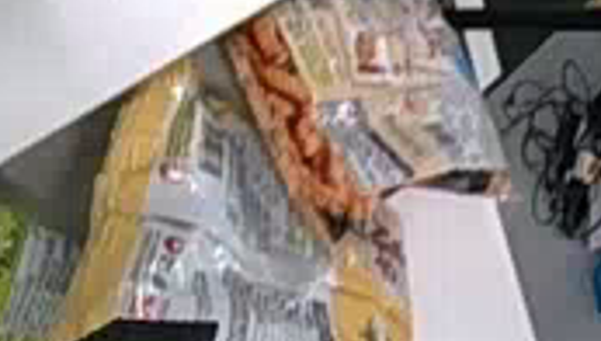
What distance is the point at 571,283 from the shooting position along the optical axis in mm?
2311

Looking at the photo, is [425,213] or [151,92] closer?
[151,92]

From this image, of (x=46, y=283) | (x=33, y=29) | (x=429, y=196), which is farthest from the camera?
(x=429, y=196)

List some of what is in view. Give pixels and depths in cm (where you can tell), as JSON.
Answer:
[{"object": "orange bag", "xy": [303, 113], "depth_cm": 45.5}, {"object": "yellow bag", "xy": [237, 266]}]

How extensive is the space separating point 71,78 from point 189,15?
0.07 metres

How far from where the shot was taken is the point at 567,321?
91.86 inches

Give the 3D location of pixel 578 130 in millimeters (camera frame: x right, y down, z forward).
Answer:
(818, -115, 2134)

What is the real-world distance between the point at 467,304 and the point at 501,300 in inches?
2.27

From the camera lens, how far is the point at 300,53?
458mm

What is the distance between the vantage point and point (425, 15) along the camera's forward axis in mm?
549

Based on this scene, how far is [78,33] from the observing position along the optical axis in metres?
0.35

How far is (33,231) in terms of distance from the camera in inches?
15.31

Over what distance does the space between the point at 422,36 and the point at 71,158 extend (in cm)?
24.7

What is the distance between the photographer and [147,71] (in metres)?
0.38

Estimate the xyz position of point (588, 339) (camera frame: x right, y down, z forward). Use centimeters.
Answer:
(97.0, 58.1, 245.7)

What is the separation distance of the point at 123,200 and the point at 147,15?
86mm

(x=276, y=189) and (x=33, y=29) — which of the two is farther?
(x=276, y=189)

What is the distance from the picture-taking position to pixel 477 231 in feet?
2.11
